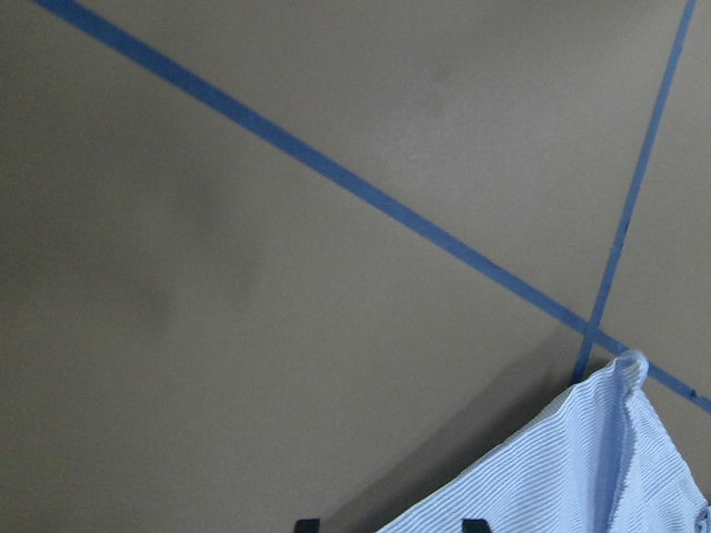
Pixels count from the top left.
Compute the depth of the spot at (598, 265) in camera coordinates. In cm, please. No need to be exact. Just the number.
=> 35
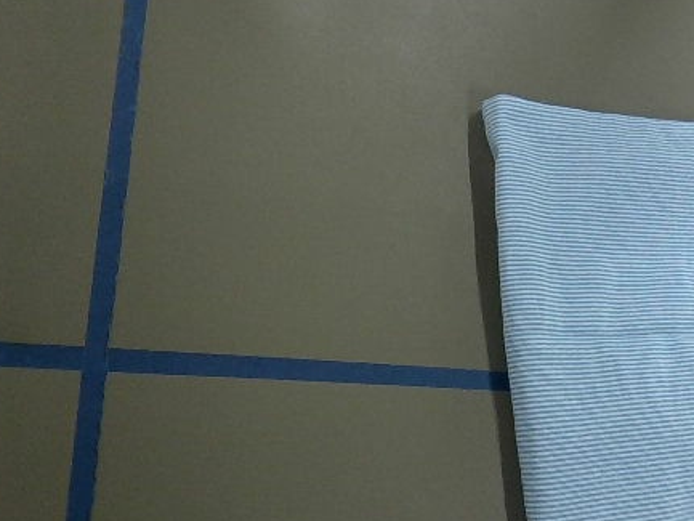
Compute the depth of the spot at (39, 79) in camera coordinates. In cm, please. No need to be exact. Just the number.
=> 34
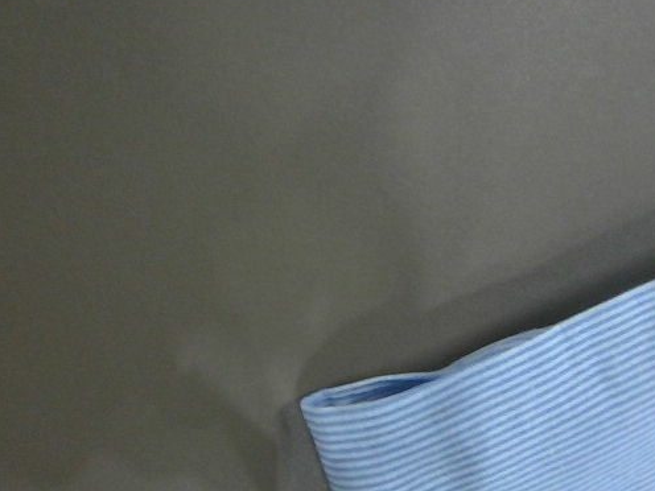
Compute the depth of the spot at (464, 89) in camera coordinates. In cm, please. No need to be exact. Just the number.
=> 17
